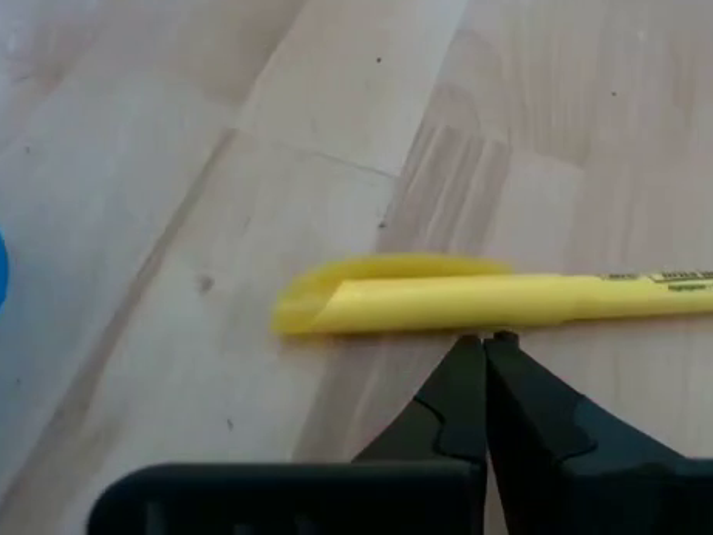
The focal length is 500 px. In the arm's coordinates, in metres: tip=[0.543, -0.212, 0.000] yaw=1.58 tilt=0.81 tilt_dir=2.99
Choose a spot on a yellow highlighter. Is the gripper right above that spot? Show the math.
Yellow highlighter: pixel (549, 297)
Spot straight below the gripper: (474, 352)
Error right in the image ≈ 0.014 m
Error up in the image ≈ 0.009 m
Image right, in the arm's axes = (cos(yaw), sin(yaw)) = (cos(1.58), sin(1.58)) = (-0.009, 1.000)
Image up, in the arm's axes = (-sin(yaw), cos(yaw)) = (-1.000, -0.009)
Move = error right · image right + error up · image up = 0.014 · (-0.009, 1.000) + 0.009 · (-1.000, -0.009) = (-0.009, 0.014) m
Goal = tip + move = (0.543, -0.212) + (-0.009, 0.014) = (0.534, -0.198) m
Distance to move = √((-0.009)² + 0.014²) = 0.017 m
Lined up (within 0.02 m)? 0.017 < 0.02, so yes
